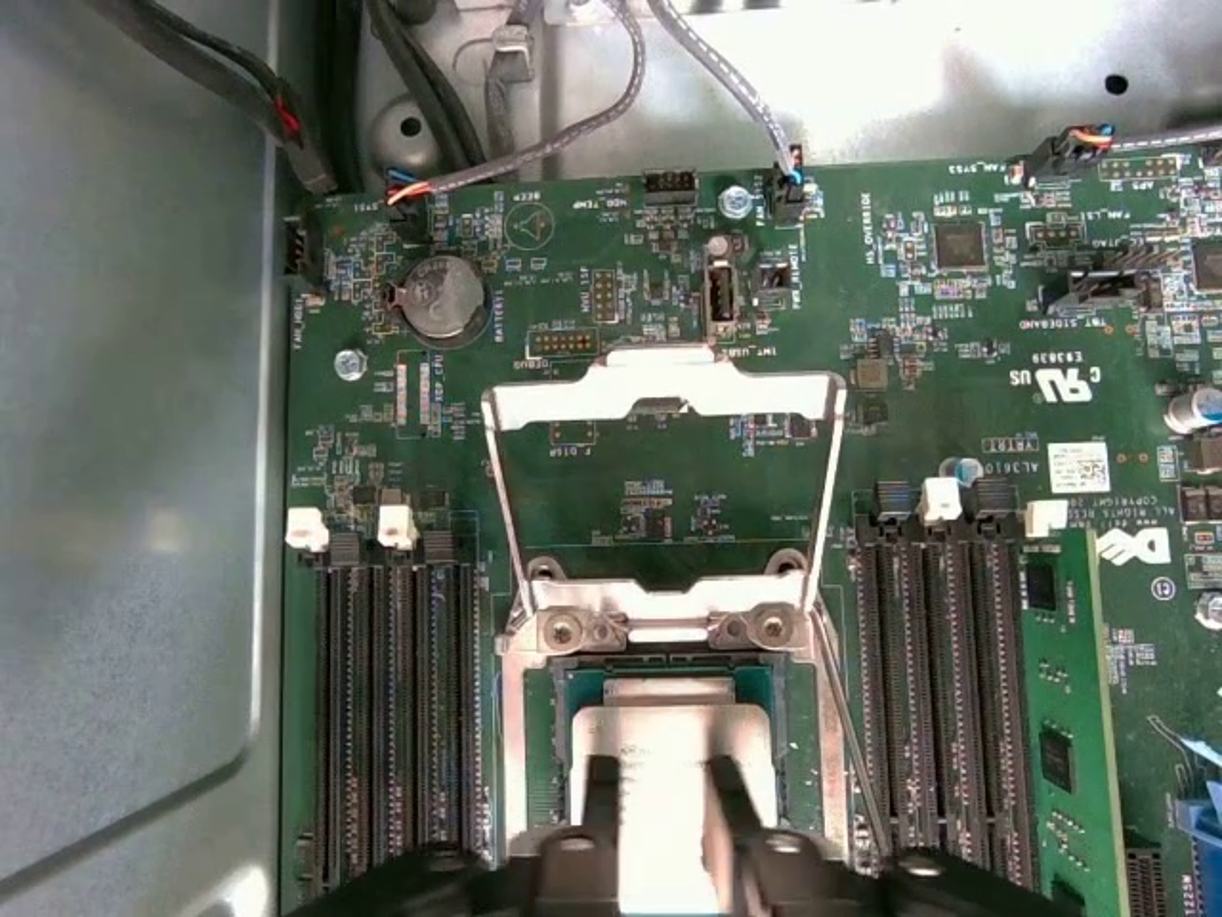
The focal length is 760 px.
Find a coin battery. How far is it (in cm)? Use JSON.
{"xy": [442, 295], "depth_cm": 17.8}
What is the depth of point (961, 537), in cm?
16.1
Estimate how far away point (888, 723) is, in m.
0.165
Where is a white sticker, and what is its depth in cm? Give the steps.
Pixel: (1079, 465)
Edges: (1048, 470), (1107, 466)
Size in pixels = sqrt((1107 - 1048)^2 + (470 - 466)^2) = 59 px
Actual size ≈ 1.3 cm
Distance from the camera = focal length * actual size / size in pixels = 760 * 1.3 / 59 = 16.7 cm
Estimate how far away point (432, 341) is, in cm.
18.0
